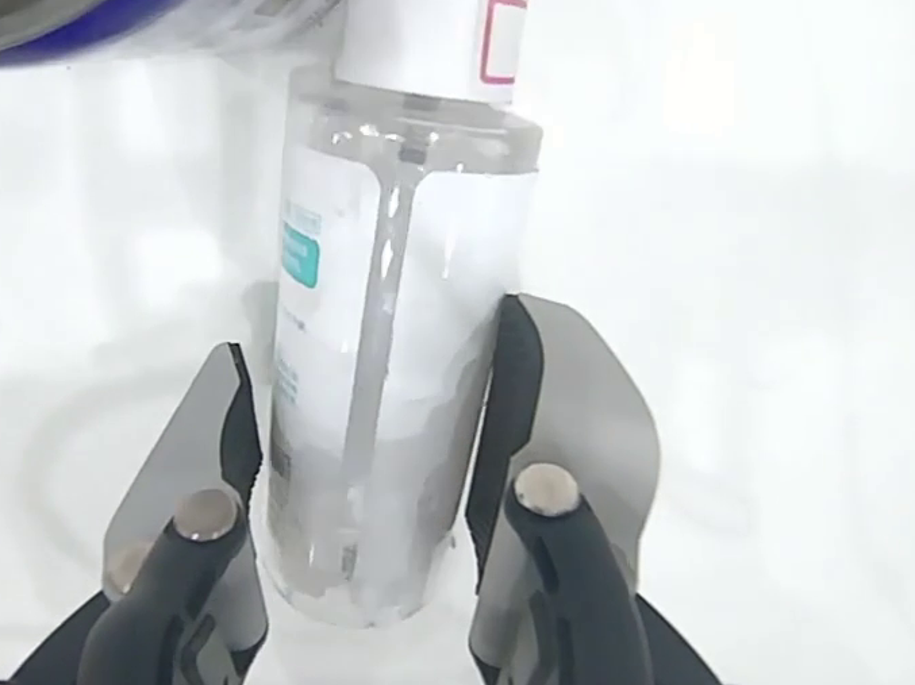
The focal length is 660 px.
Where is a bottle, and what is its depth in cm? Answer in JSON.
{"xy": [408, 158], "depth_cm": 9.4}
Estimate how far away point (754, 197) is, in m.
0.137
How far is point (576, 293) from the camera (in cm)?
14.6
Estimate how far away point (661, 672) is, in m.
0.074
